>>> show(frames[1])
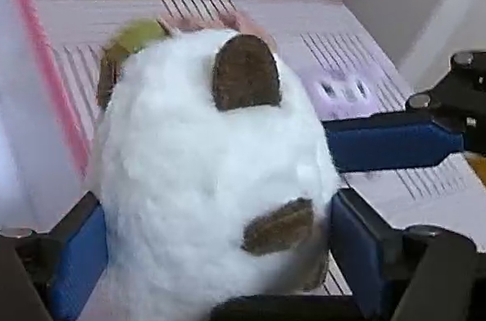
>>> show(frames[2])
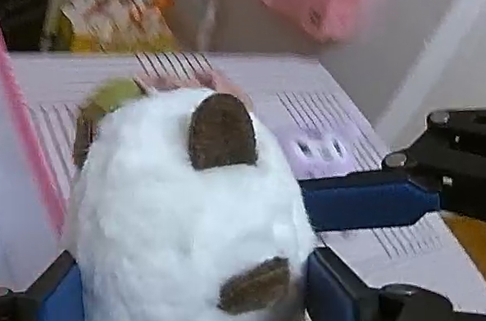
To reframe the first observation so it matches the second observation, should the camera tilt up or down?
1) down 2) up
2
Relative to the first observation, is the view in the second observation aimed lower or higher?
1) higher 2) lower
1
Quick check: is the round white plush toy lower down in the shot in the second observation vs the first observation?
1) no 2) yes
2
